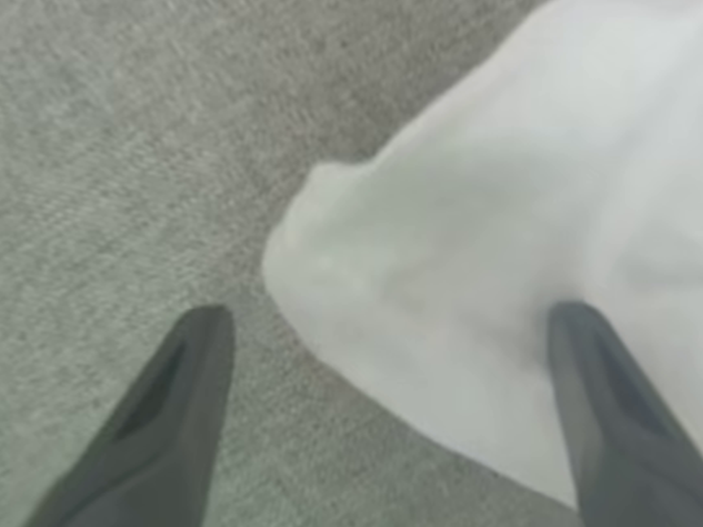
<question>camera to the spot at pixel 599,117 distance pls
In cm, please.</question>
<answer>10.4 cm.</answer>
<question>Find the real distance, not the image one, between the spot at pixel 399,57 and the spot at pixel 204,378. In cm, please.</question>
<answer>5.7 cm.</answer>
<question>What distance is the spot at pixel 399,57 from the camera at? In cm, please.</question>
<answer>11.9 cm.</answer>
